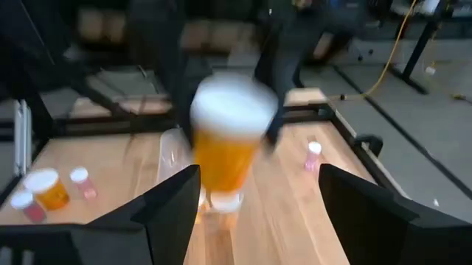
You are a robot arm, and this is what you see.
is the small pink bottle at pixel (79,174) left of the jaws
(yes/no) Yes.
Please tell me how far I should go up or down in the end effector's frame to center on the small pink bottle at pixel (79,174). Go 16.1 centimeters down.
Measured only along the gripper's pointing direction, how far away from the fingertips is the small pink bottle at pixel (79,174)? About 27.0 centimeters, forward only.
